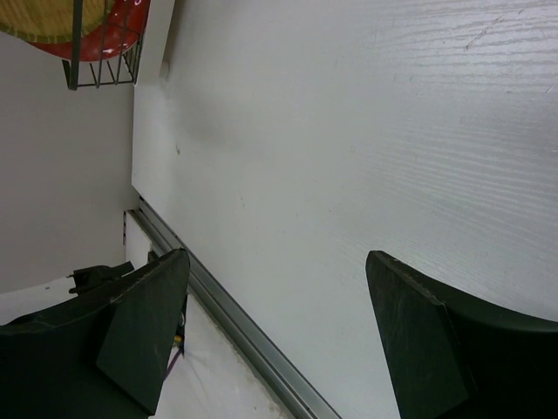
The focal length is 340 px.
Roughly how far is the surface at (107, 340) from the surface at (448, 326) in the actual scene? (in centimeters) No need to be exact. 8 cm
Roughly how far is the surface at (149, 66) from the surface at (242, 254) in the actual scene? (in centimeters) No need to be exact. 34 cm
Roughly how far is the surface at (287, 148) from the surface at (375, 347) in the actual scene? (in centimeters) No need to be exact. 18 cm
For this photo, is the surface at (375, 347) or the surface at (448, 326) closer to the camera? The surface at (448, 326)
